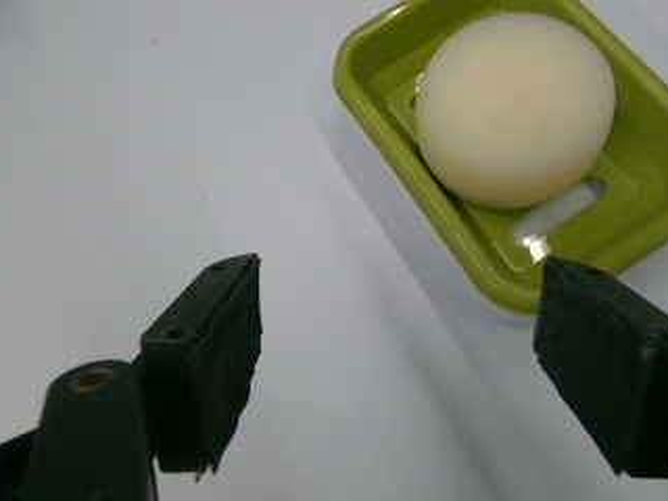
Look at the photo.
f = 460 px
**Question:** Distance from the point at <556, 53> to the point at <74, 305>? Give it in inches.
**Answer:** 8.6 in

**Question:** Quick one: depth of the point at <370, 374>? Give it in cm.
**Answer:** 17.3 cm

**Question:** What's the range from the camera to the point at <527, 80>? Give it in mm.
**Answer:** 148 mm

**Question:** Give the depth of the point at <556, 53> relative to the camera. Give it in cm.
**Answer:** 14.9 cm

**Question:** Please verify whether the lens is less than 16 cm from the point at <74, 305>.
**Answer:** no

